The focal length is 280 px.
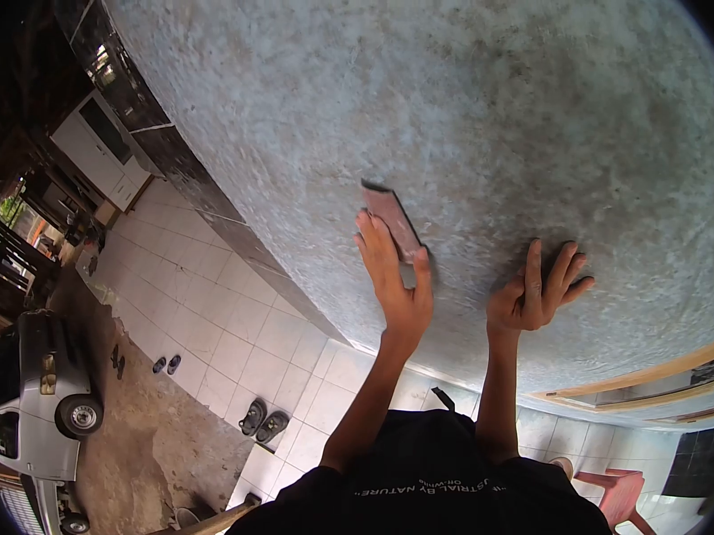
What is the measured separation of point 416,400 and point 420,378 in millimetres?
132

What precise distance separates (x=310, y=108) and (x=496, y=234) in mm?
202

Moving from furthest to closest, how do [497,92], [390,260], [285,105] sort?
1. [390,260]
2. [285,105]
3. [497,92]

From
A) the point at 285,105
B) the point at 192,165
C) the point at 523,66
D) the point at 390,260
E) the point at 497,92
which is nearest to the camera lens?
the point at 523,66

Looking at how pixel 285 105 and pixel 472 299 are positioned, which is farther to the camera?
pixel 472 299

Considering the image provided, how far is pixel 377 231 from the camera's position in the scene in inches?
11.00

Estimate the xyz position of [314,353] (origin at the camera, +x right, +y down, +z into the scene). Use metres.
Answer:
(-0.268, 0.550, 1.676)

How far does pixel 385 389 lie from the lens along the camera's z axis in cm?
35.6

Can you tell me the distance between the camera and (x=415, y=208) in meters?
0.258

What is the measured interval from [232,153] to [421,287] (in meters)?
0.277

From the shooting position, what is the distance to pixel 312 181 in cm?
28.8

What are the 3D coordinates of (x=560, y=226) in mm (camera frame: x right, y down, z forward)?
(172, -36, 184)

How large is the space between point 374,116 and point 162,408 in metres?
2.689

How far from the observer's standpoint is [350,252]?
0.415 m

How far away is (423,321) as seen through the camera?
0.322m

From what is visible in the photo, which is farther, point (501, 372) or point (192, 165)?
point (192, 165)

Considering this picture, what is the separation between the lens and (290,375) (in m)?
1.630

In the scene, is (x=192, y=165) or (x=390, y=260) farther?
(x=192, y=165)

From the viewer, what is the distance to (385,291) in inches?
11.95

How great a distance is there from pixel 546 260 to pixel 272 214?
37.3cm

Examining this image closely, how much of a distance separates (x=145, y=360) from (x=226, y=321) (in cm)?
114.7

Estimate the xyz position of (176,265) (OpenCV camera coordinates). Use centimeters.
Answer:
(-175.6, -2.4, 226.7)

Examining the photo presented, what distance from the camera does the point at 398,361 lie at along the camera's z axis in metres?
0.347
